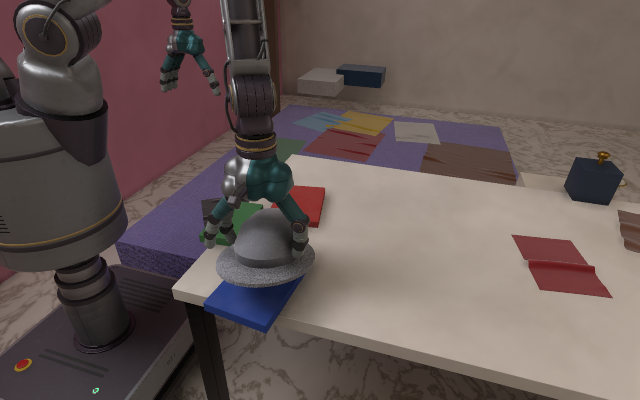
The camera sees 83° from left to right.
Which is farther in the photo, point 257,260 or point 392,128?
point 392,128

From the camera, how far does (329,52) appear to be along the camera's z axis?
4783 millimetres

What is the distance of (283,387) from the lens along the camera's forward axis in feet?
4.780

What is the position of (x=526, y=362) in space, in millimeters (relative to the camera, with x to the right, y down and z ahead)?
(438, 345, 767)

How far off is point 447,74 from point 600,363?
170.03 inches

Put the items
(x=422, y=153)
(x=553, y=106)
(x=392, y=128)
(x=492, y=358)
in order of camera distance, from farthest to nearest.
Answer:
(x=553, y=106)
(x=392, y=128)
(x=422, y=153)
(x=492, y=358)

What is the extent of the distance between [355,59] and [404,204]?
3.898 m

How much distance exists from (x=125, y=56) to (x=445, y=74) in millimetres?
3600

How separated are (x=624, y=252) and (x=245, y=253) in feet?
3.706

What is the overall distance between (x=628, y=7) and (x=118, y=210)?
16.509ft

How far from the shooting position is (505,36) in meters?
4.146

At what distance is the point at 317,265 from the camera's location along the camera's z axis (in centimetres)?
101.6

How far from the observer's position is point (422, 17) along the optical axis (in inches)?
168.76

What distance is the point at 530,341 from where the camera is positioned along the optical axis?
813mm

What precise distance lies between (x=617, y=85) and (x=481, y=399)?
14.171 feet

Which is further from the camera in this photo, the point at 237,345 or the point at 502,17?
the point at 502,17

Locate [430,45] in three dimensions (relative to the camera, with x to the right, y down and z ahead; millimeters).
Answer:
(1347, -1883, 4407)

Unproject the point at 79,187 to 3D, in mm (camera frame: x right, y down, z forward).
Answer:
(-625, -32, 939)

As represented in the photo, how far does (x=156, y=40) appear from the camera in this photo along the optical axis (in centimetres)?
269.5

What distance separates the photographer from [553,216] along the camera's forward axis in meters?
1.263

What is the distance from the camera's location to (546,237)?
1.155m

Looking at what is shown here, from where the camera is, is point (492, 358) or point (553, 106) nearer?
point (492, 358)

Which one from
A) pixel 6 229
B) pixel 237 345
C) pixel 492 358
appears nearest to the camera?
pixel 492 358
